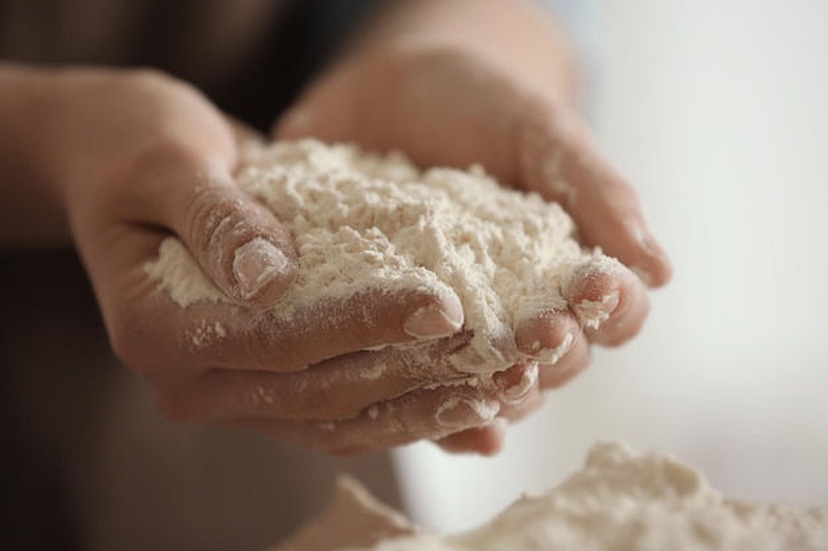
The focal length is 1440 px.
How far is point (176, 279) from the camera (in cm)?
34.2
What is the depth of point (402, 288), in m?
0.311
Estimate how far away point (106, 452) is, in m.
0.496
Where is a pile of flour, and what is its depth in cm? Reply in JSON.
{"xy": [402, 239], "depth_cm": 33.1}
